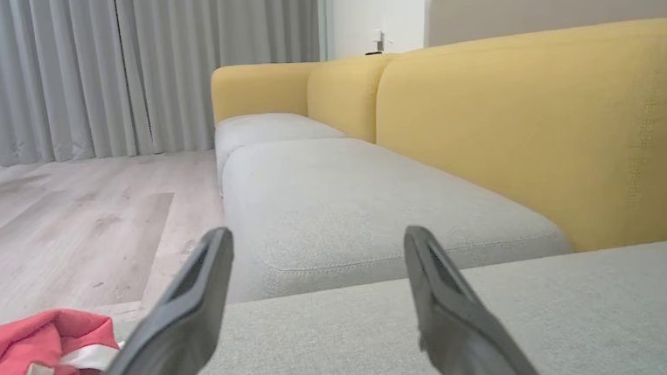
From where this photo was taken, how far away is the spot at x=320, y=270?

0.612 metres

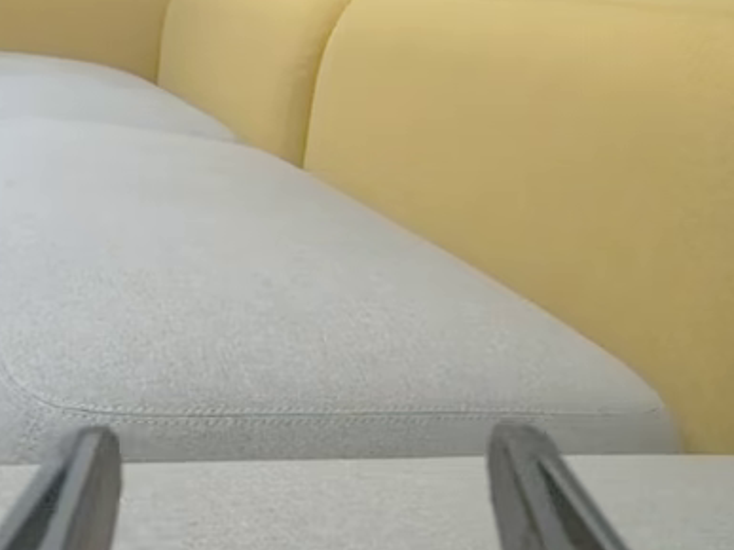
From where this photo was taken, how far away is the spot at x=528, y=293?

1.036 metres

